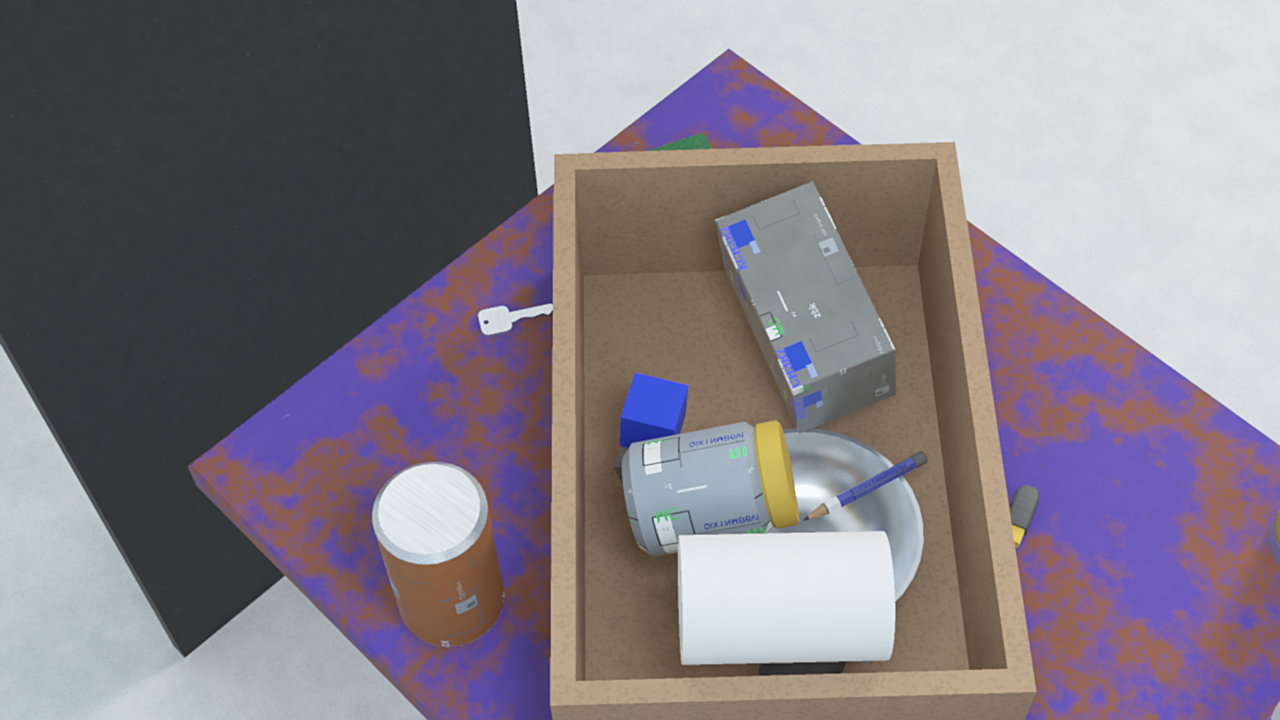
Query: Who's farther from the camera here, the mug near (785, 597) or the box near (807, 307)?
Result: Of the mug near (785, 597) and the box near (807, 307), the one sitting further away is the box.
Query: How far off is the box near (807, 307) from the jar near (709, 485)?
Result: The 3D distance between the jar near (709, 485) and the box near (807, 307) comes to 139 mm.
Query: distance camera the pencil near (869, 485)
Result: The pencil near (869, 485) lies at roughly 1133 mm from the camera.
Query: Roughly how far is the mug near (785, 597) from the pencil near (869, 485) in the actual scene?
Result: The mug near (785, 597) and the pencil near (869, 485) are 191 mm apart.
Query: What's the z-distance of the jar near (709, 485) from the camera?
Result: The camera is separated from the jar near (709, 485) by 1050 mm.
